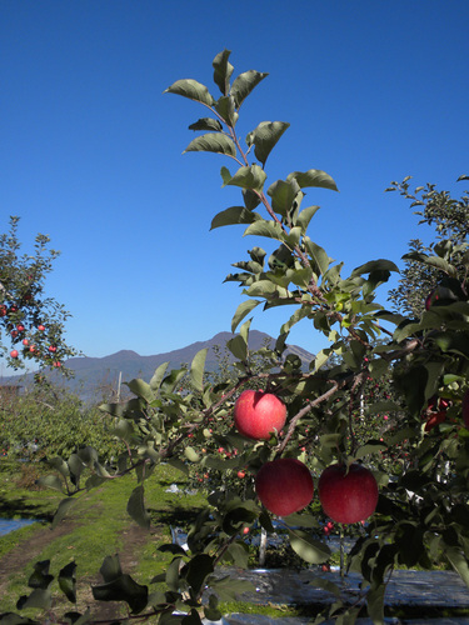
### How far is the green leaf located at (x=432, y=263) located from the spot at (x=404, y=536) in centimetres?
37.2 centimeters.

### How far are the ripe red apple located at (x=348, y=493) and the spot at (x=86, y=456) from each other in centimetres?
35.9 centimeters.

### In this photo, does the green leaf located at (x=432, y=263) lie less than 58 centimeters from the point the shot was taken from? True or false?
False.

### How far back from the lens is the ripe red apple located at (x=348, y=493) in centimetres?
93.4 centimeters.

